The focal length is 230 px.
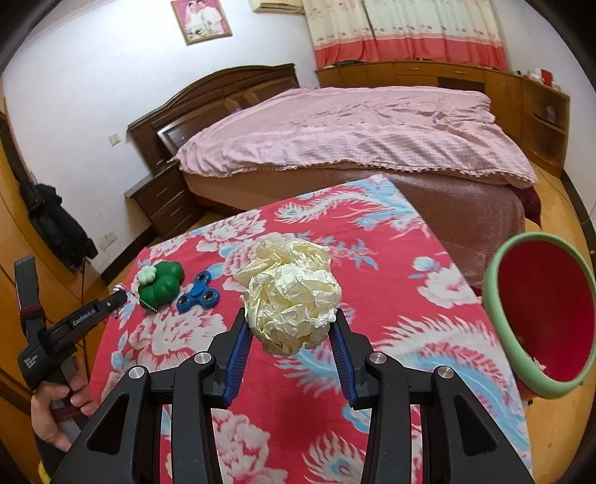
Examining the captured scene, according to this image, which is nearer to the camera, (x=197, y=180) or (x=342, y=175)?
(x=342, y=175)

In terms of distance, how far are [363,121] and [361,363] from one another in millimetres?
1059

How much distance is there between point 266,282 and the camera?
0.111 metres

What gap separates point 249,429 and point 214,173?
4.128 ft

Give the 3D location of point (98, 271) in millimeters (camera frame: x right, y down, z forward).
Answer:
(-1646, 141, 1432)

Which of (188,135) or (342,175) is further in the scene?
(188,135)

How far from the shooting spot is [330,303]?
0.333ft

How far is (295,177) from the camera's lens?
825 mm

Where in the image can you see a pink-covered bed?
[354, 127]

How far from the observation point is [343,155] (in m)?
0.694

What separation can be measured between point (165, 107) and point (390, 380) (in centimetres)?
216.7

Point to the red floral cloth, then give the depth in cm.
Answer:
[373, 261], 26.0 cm

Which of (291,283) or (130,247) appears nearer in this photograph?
(291,283)

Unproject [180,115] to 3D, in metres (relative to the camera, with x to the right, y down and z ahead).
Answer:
(-0.972, -1.209, 1.559)

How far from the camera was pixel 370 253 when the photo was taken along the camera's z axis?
26.9 cm

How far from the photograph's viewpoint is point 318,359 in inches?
7.75

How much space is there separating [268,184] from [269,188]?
0.071ft

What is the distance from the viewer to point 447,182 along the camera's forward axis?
49.1 centimetres

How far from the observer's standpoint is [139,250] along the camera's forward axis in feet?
5.590
